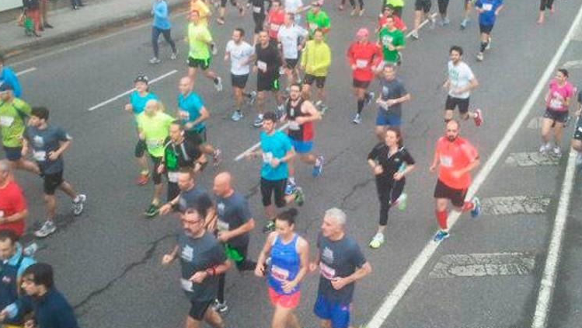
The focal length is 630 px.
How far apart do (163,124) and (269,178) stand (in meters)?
1.79

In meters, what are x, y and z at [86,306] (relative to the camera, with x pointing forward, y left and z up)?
(7.29, 2.35, -1.64)

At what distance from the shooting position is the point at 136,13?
20.5 metres

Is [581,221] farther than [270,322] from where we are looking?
Yes

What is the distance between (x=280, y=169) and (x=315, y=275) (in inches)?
58.4

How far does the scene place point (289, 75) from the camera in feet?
43.9

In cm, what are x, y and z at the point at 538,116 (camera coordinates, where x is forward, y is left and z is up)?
(1260, -496, 94)

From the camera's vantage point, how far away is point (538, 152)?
36.6ft

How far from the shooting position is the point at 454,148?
8.07 metres

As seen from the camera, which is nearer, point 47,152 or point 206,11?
point 47,152

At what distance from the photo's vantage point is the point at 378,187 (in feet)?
27.0

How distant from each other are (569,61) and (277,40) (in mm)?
7636

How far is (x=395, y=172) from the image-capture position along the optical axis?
7.97 meters

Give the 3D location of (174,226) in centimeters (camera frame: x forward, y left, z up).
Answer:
(894, 165, -88)

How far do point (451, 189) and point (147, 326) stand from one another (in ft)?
13.7

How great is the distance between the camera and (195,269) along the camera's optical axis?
594 centimetres

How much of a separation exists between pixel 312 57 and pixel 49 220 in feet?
18.9

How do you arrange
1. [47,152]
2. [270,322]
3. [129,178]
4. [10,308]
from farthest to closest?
1. [129,178]
2. [47,152]
3. [270,322]
4. [10,308]

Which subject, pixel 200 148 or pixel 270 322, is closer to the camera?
pixel 270 322

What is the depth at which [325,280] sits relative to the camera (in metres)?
6.10

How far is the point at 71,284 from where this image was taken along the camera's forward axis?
7.68 meters

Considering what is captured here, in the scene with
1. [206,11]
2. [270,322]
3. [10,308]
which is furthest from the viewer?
[206,11]

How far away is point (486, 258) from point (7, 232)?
568 centimetres
